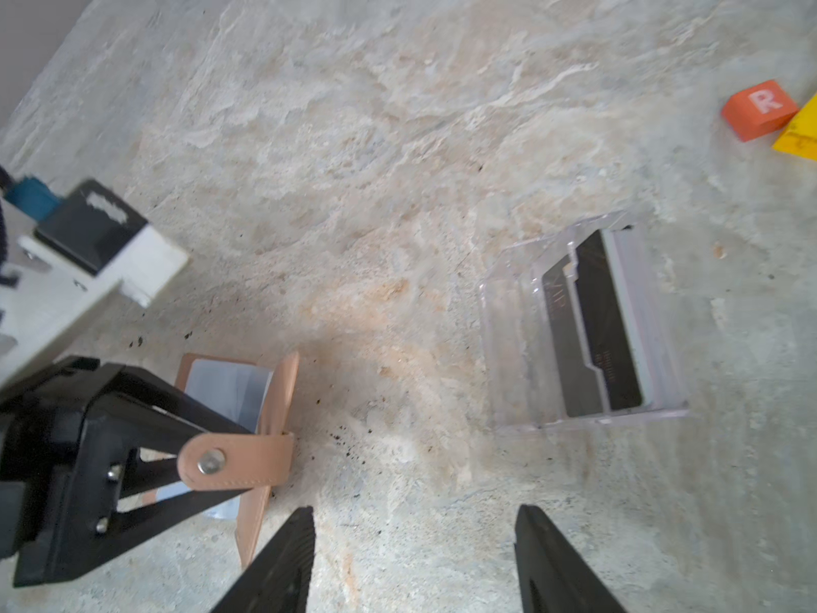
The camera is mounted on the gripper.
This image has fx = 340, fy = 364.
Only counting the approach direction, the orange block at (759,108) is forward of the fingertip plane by 8.8 in.
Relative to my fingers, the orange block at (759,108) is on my right.
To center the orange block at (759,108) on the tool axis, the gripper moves 9.6 in right and 4.2 in up.
